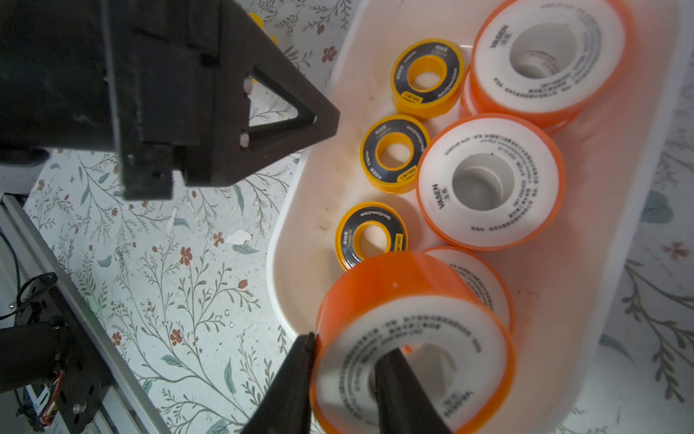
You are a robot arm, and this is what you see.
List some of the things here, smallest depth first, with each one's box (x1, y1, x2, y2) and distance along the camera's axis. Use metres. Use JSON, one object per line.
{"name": "white plastic bin", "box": [267, 0, 694, 434], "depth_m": 0.126}
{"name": "small yellow tape roll", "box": [390, 39, 465, 120], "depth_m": 0.186}
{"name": "small yellow tape roll", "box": [335, 201, 408, 271], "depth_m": 0.186}
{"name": "small yellow tape roll", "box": [360, 115, 430, 194], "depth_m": 0.187}

